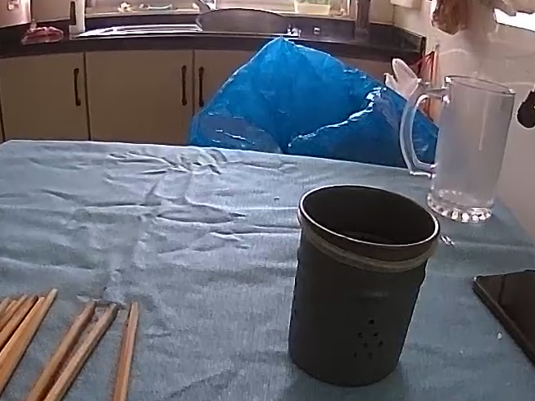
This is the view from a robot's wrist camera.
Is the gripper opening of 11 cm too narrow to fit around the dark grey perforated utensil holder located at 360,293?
No
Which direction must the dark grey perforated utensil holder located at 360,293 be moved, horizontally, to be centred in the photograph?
Left
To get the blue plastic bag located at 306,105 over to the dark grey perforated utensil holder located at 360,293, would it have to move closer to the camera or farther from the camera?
Closer
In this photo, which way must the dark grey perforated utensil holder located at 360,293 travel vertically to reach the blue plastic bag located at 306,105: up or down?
Up
